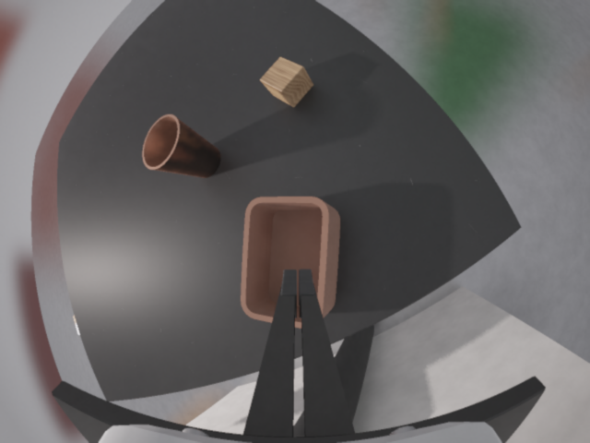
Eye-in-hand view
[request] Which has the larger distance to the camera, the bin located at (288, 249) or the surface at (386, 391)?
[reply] The surface at (386, 391)
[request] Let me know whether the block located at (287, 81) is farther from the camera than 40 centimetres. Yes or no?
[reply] No
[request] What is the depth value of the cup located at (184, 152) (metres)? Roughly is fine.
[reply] Roughly 0.28 metres
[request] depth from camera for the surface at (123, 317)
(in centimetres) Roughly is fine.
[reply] Roughly 43 centimetres
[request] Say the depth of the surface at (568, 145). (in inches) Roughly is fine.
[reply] Roughly 22 inches
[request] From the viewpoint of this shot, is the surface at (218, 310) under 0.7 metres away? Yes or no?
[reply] Yes
